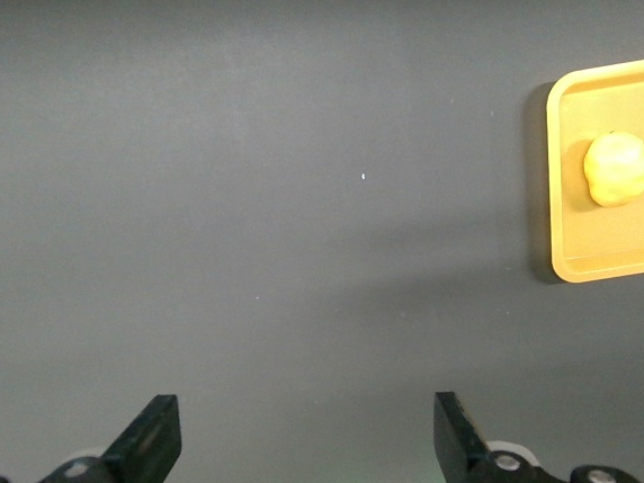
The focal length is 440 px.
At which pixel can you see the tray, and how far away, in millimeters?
[619, 258], 565 millimeters

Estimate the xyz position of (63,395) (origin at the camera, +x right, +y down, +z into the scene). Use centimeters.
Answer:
(-38.0, 22.7, 64.0)

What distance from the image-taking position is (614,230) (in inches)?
22.23

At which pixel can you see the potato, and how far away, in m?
(616, 169), 0.498 m

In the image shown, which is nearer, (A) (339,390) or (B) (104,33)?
(B) (104,33)

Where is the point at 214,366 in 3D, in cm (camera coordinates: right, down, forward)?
(-15.4, 18.0, 62.4)

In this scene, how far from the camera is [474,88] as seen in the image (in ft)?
1.76

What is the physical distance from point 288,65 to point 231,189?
168mm

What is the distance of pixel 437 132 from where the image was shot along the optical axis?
54.8cm

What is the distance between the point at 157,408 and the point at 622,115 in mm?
618

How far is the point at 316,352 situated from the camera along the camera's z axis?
61.6 centimetres

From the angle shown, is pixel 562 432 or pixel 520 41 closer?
pixel 520 41

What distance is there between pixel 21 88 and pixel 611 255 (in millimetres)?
785

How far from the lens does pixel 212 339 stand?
616 mm

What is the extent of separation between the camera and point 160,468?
134 mm

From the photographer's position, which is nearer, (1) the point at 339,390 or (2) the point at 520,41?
(2) the point at 520,41

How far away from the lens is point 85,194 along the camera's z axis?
575mm

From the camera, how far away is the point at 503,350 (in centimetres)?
60.9

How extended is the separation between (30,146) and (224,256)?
27.7cm
